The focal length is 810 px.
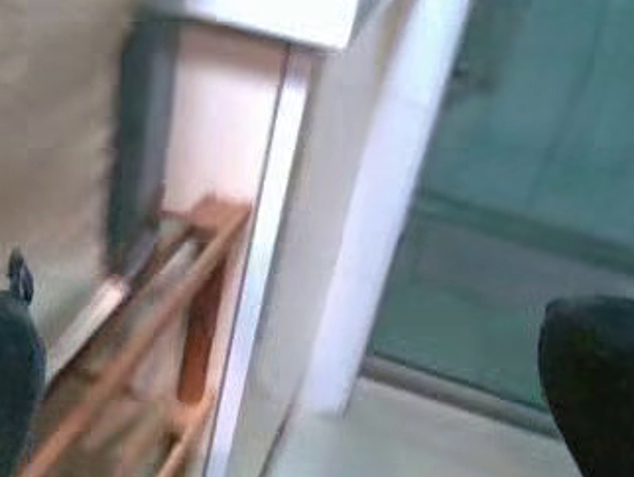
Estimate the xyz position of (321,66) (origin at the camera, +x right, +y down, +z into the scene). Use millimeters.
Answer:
(3, -123, 581)

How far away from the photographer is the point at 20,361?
3.46 inches

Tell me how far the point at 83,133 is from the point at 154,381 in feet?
1.100

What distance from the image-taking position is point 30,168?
1.027 feet

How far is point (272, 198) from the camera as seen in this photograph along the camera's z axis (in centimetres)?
58.6

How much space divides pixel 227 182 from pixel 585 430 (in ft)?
1.614

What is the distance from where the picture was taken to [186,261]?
1.837 feet

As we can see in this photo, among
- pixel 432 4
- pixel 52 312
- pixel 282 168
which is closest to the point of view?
pixel 52 312

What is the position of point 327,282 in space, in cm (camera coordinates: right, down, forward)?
(1.4, 6.3, 114.9)

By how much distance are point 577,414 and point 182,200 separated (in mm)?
506

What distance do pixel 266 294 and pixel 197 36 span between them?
0.792 feet

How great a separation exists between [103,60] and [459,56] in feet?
2.812

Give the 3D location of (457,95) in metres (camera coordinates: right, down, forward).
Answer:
(0.196, -0.202, 1.167)

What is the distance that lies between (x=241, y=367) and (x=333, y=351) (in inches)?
20.97

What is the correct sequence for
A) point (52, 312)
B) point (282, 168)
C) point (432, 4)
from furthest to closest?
1. point (432, 4)
2. point (282, 168)
3. point (52, 312)

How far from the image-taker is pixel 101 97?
0.365 meters

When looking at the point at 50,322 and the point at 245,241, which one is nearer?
the point at 50,322

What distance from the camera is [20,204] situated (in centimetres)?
31.4

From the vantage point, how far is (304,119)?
1.837 ft

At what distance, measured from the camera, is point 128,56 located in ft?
1.260

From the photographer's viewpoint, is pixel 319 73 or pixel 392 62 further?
pixel 392 62

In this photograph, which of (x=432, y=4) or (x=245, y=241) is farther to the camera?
(x=432, y=4)

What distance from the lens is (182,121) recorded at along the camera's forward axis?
1.822 ft
